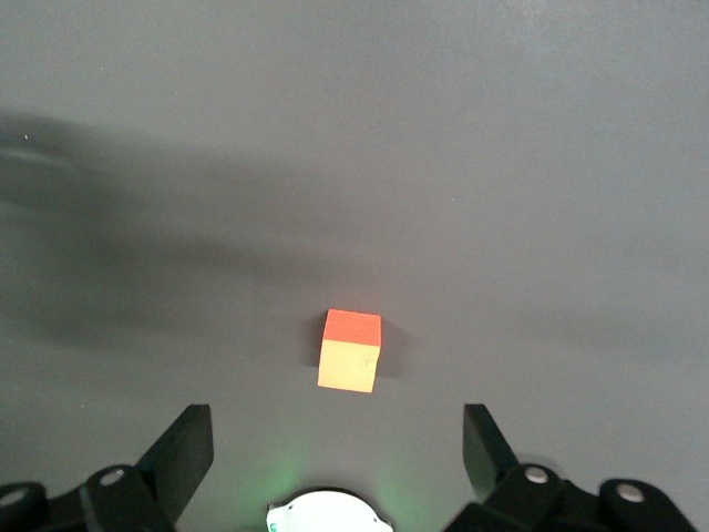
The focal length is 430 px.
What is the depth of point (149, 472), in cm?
11.6
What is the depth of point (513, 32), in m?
0.367
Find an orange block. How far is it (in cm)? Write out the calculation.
Position in the image: (352, 333)
Edges: (345, 390), (355, 313)
Span in the image = sqrt((355 - 345)^2 + (390 - 313)^2) = 78 px
True span ≈ 8.4 cm
Distance = focal length * true span / span in the image = 430 * 8.4 / 78 = 46.3 cm
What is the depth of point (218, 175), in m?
0.431
